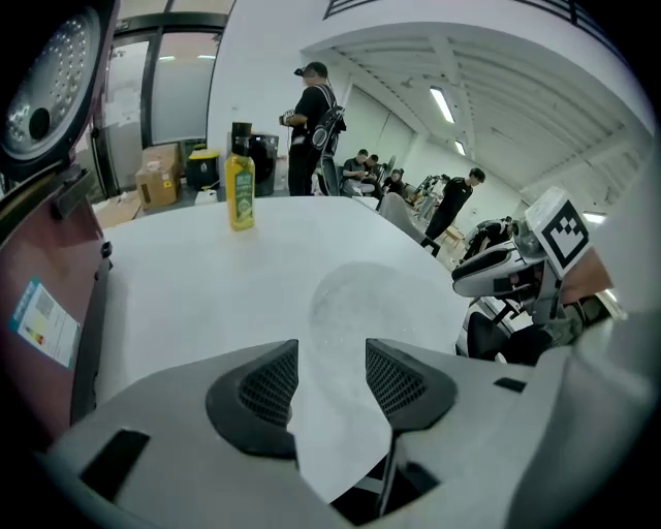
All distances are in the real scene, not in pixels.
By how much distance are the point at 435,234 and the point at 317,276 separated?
273.3 cm

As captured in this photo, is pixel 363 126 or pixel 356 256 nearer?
pixel 356 256

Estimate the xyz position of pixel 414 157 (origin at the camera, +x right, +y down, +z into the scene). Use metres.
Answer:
(3.063, -3.922, 4.700)

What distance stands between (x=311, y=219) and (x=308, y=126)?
3.808ft

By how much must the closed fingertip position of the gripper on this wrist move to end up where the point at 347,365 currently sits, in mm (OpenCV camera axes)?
(12, 73, 63)

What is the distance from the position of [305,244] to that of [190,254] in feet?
0.719

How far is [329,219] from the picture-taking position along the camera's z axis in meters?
0.440

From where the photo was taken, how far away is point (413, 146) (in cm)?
426.1

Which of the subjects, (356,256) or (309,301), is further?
(356,256)

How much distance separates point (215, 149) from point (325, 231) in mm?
2745

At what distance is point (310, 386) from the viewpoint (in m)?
0.144

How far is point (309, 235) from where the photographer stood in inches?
13.87

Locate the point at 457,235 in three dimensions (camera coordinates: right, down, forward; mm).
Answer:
(2924, -667, 3034)

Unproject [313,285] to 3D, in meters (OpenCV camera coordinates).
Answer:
(-0.030, 0.036, 0.251)

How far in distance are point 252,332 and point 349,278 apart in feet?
0.603

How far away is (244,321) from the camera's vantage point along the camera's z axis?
6.91 inches

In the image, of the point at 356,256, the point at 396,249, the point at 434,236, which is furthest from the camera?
the point at 434,236

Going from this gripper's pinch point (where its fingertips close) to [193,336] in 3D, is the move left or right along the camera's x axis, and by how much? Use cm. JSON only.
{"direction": "left", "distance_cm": 17.2}

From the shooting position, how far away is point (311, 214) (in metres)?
0.431

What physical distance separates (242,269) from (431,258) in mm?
508

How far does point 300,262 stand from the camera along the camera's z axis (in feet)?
0.916

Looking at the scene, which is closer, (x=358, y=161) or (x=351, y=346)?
(x=351, y=346)

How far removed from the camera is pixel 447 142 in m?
3.558

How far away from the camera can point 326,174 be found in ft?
4.261

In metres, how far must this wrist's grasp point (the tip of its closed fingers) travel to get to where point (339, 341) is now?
0.097

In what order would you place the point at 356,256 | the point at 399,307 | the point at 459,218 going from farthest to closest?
the point at 459,218 → the point at 356,256 → the point at 399,307

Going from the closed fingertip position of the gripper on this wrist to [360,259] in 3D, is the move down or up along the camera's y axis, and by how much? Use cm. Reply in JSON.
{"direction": "up", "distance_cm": 6.2}
